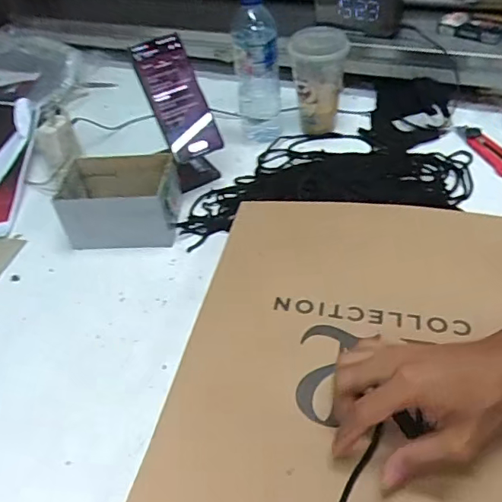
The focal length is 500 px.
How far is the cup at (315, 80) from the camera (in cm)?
78.3
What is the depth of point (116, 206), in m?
0.630
